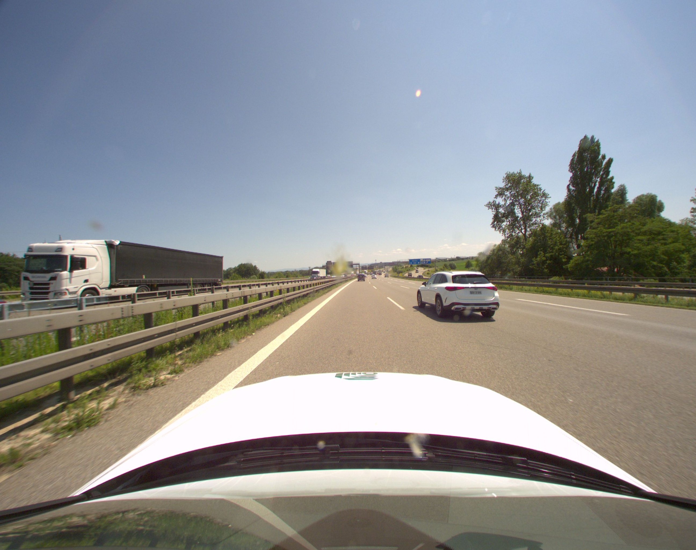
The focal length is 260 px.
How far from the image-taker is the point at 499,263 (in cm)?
6996

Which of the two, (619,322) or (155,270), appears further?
(155,270)

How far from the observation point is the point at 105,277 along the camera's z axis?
16.4 metres

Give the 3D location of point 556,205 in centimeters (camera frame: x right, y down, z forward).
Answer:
(5084, -1665, 6496)

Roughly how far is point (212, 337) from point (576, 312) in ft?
41.4

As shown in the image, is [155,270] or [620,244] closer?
[155,270]

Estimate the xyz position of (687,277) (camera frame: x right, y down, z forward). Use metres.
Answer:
(31.53, 0.37, 24.58)

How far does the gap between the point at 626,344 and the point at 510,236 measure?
2703 inches

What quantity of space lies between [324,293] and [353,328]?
14.9 m

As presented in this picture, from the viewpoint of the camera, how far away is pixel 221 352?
5194 millimetres

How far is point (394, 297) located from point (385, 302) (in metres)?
3.97

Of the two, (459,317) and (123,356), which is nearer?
(123,356)

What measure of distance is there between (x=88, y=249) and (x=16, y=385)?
1855 centimetres

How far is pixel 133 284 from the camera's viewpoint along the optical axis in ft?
60.2

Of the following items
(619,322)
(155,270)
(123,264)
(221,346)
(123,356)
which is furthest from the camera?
(155,270)

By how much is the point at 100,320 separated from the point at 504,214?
76471mm

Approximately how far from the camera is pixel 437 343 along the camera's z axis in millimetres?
5699

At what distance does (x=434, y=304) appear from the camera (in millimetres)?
9775

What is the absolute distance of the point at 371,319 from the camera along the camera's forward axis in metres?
8.98

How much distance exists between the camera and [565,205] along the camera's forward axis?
5729cm

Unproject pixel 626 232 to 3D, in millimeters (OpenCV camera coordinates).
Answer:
(35305, -5212, 33541)

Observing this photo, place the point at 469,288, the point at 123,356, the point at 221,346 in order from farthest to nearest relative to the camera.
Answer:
the point at 469,288 → the point at 221,346 → the point at 123,356

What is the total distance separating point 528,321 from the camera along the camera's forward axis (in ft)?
27.4
